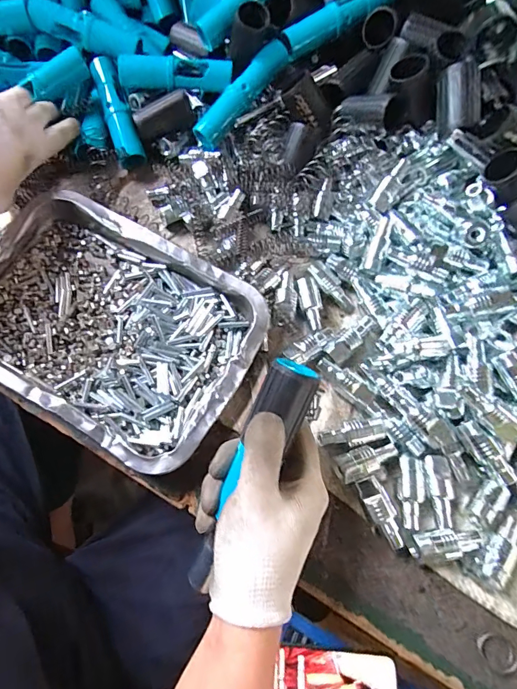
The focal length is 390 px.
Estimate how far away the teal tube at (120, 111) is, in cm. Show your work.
Edge pixels: (95, 56), (134, 163)
True span ~ 12.2 cm
Span in pixels = sqrt((134 - 95)**2 + (163 - 56)**2) = 114 px
Distance = focal length * true span / span in pixels = 390 * 12.2 / 114 = 41.7 cm
